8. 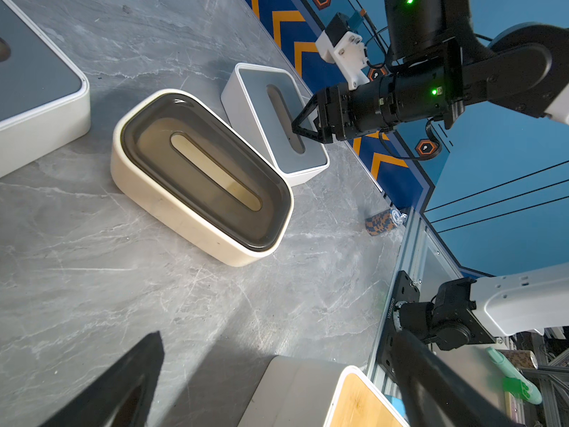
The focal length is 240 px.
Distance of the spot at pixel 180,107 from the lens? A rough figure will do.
26 cm
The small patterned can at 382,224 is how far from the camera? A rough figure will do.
48 cm
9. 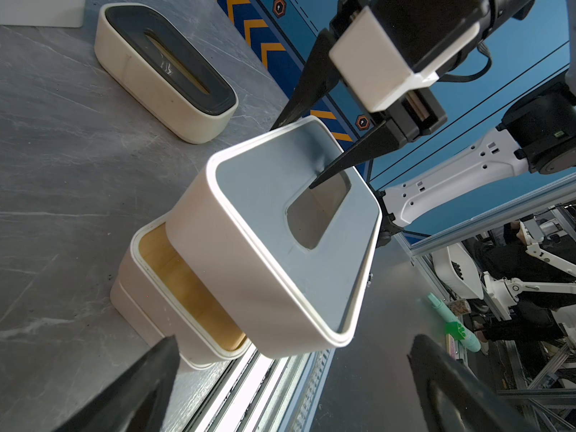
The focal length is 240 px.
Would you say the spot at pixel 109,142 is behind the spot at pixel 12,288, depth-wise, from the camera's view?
yes
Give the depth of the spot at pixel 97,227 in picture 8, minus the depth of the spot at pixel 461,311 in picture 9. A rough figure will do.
-47 cm
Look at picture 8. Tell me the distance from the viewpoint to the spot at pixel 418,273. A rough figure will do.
58 cm
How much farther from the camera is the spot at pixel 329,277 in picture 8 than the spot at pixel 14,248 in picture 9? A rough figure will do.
18 cm
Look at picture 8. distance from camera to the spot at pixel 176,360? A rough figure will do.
25 cm
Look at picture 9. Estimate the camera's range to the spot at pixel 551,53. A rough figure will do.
48 cm
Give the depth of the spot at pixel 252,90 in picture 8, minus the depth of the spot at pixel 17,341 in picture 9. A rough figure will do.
15 cm
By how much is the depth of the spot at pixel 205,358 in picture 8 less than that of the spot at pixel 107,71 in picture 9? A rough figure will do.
10 cm
